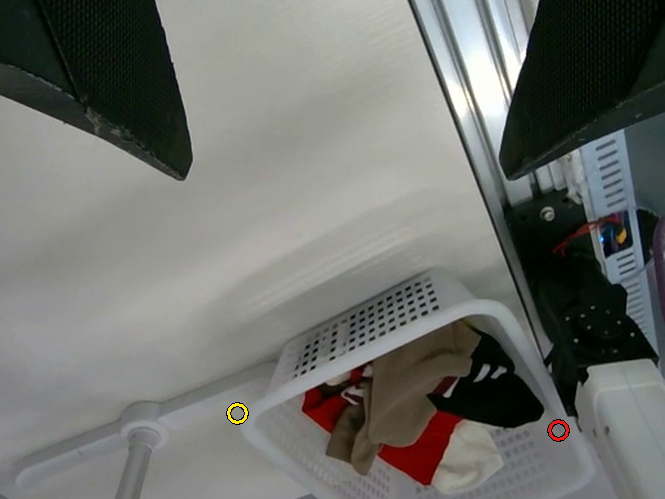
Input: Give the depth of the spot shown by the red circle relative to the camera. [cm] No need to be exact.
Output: 54
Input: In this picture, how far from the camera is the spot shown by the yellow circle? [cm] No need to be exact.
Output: 61
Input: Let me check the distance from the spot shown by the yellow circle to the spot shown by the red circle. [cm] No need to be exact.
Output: 36
